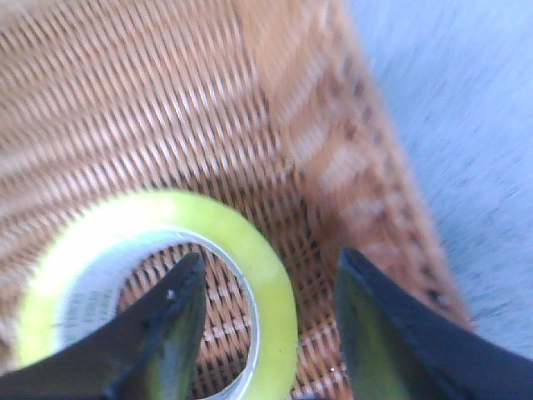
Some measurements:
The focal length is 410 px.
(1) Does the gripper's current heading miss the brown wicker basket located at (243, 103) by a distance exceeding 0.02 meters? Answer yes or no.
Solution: Yes
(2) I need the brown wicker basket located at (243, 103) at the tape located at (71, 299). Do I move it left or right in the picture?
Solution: Left
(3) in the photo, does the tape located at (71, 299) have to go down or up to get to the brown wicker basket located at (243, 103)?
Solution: Up
